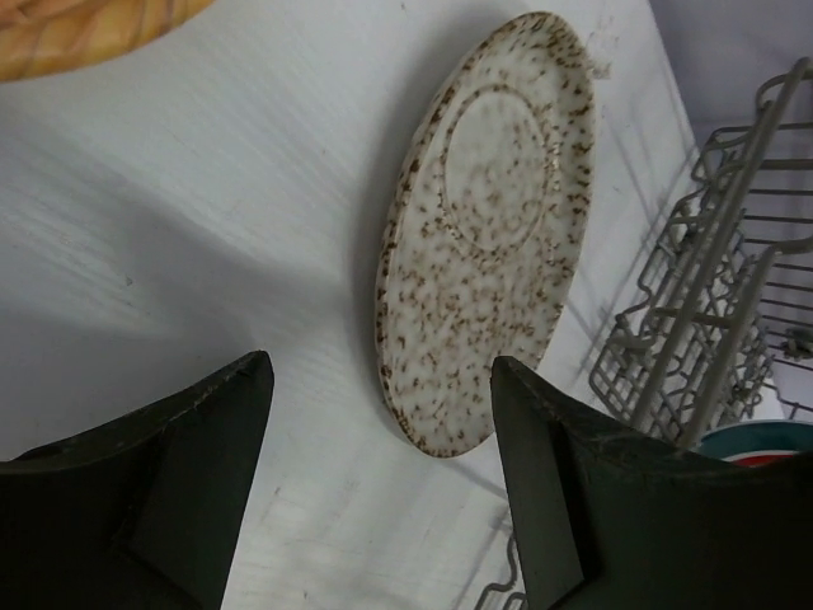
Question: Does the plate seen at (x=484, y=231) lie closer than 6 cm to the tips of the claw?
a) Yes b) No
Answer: b)

